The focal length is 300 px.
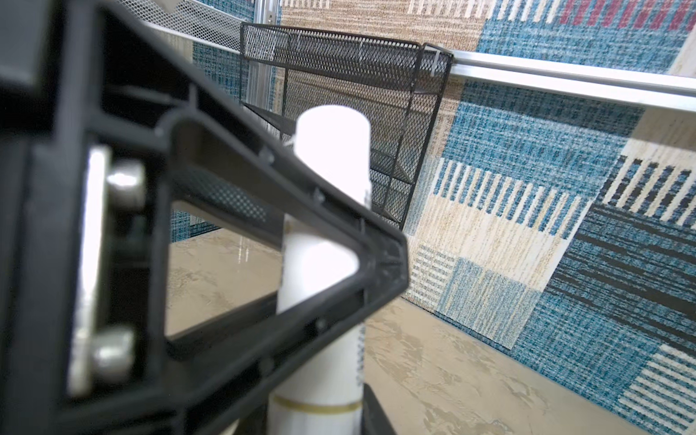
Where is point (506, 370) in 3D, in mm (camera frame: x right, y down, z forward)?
(236, 218, 475)

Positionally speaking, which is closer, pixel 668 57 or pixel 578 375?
pixel 668 57

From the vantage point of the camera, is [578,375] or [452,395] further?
[578,375]

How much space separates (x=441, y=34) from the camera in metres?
0.507

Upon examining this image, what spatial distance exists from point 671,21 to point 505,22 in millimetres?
167

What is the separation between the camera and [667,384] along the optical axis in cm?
45.6

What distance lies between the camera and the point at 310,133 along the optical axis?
87mm

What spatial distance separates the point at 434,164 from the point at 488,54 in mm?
166

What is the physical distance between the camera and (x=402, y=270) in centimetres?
8.2

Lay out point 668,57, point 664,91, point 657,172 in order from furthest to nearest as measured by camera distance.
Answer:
point 657,172, point 668,57, point 664,91

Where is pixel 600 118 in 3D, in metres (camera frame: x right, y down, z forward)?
(0.327, -0.119, 0.444)

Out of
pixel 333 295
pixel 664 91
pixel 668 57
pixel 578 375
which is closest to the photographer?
pixel 333 295

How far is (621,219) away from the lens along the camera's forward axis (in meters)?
0.454

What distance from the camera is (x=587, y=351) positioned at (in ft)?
1.616

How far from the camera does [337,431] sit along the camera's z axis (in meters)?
0.069

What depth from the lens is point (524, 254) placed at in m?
0.514

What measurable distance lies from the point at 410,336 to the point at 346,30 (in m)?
0.520

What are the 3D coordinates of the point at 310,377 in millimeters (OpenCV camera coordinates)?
(-9, 35, 69)

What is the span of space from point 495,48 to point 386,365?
0.455m

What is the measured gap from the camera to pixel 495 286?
53.9 cm

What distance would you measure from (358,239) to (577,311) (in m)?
0.556

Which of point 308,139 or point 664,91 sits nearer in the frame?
point 308,139

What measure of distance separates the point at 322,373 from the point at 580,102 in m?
0.522
